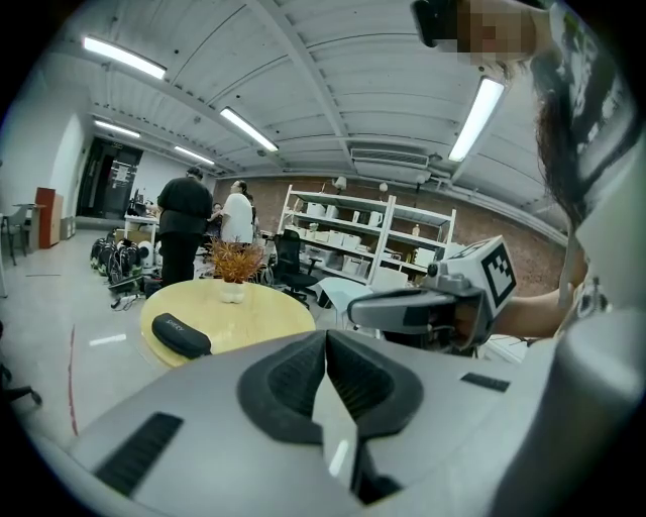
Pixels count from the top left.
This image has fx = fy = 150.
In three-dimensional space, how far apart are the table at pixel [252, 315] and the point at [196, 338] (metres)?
Measured in 3D, the distance from the table at pixel [252, 315] to the point at [196, 338] is 0.23 metres.
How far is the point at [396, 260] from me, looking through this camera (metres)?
Along the camera's viewing axis, the point at [396, 260] is 2.18 metres out.
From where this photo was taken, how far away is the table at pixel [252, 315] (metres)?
Looking through the camera, the table at pixel [252, 315] is about 0.47 metres away.
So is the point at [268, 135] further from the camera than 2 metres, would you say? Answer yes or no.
yes
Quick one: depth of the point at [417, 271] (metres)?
In camera coordinates, the point at [417, 271] has a depth of 2.24 metres.
